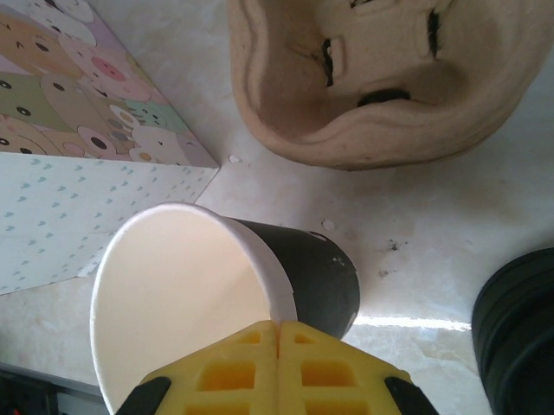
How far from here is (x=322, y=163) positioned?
12.3cm

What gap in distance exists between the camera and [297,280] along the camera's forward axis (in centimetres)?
11.5

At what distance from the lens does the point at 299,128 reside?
0.13 metres

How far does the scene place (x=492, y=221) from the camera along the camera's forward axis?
0.562 feet

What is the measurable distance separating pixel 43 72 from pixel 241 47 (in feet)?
0.40

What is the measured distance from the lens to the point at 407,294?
0.19 m

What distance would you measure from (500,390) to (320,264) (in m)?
0.08

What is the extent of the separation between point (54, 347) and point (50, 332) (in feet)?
0.06

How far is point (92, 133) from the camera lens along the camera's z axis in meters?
0.17

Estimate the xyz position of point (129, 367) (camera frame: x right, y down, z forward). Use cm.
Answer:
(-5.9, 6.3, 13.5)

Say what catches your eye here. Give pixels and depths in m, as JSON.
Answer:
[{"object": "brown pulp carrier", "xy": [372, 95], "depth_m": 0.151}, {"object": "black lid", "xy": [519, 333], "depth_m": 0.129}, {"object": "open paper cup", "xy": [316, 277], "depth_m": 0.132}]

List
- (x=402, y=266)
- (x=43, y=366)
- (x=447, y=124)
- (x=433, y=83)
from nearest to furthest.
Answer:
(x=447, y=124), (x=433, y=83), (x=402, y=266), (x=43, y=366)

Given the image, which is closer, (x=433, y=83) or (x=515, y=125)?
(x=433, y=83)

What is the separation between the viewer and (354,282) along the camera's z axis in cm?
19.0

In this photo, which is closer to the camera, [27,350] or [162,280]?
[162,280]

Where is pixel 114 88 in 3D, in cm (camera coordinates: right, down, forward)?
(-10.7, -8.1, 22.3)

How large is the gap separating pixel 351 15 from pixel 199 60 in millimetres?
133

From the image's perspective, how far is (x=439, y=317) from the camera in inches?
7.32
